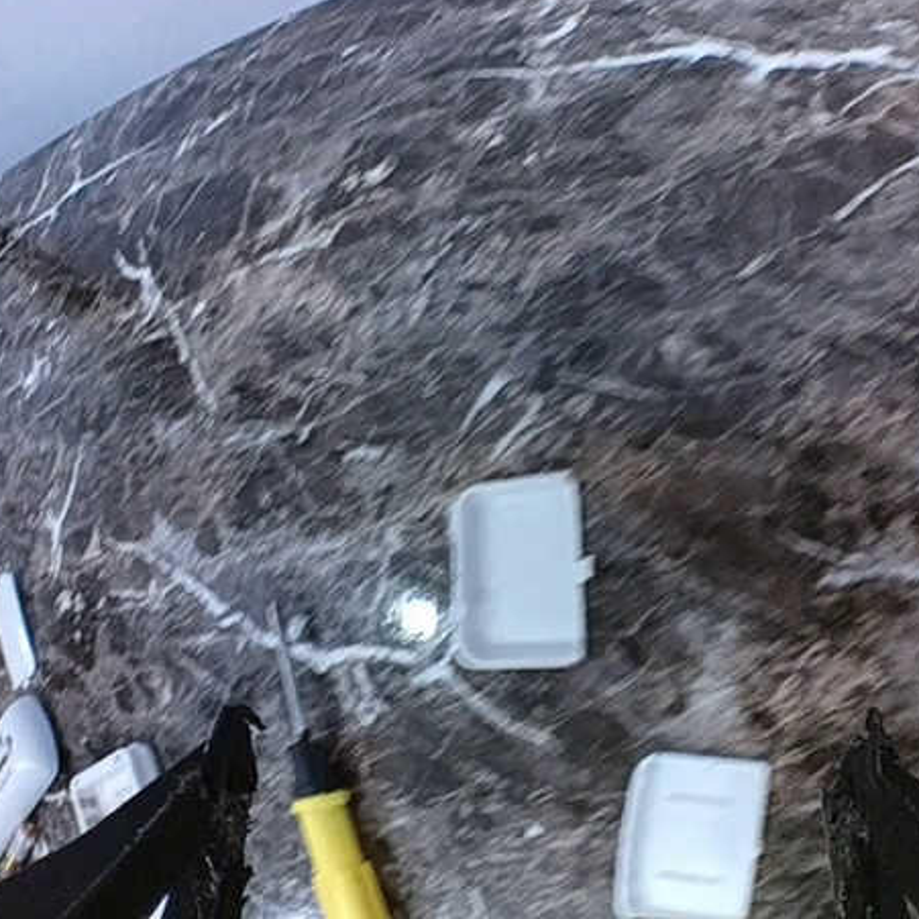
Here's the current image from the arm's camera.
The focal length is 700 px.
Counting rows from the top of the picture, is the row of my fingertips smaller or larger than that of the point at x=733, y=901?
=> Smaller.
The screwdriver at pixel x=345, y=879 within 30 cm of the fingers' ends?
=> Yes.
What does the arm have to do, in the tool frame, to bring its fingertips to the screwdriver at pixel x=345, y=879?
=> 6.0 cm left, then 11.8 cm down, then 4.1 cm forward.
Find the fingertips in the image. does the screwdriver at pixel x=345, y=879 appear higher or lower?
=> Lower.
